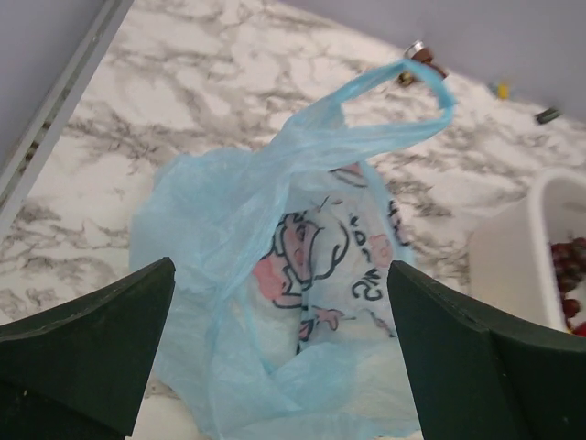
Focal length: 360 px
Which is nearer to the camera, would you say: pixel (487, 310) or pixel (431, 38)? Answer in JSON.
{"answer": "pixel (487, 310)"}
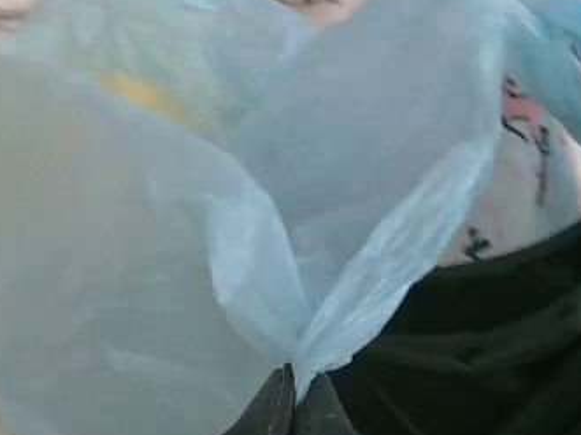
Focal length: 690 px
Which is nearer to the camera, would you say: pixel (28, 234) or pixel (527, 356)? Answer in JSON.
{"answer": "pixel (527, 356)"}
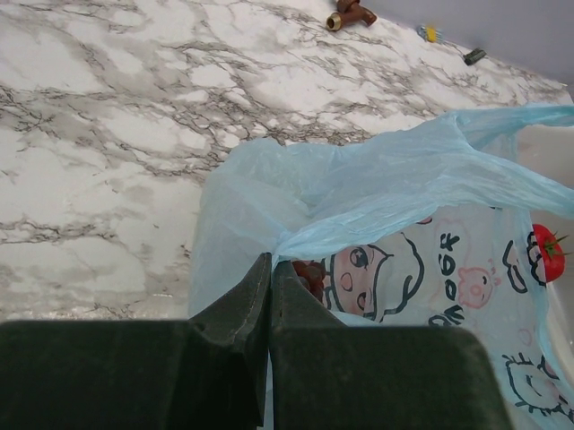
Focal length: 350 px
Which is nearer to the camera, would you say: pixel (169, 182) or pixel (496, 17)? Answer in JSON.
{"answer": "pixel (169, 182)"}
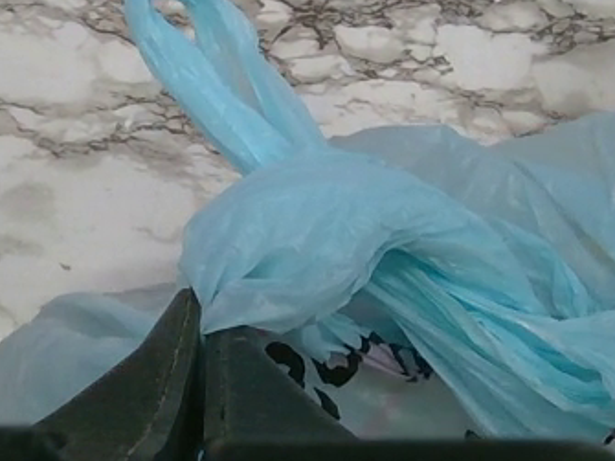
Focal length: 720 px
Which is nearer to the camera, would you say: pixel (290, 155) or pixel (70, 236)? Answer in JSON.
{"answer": "pixel (290, 155)"}
